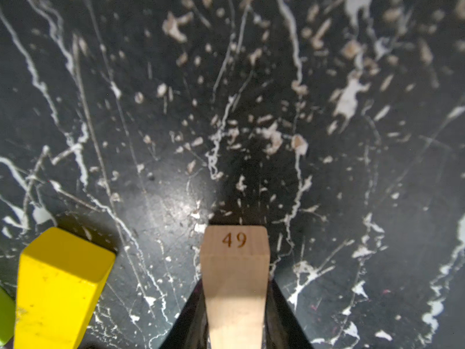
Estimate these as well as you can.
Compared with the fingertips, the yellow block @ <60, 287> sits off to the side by 7.4 cm to the left.
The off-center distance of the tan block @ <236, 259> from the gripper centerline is 0.1 cm to the left.
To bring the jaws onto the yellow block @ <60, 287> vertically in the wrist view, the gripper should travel 1.3 cm up.
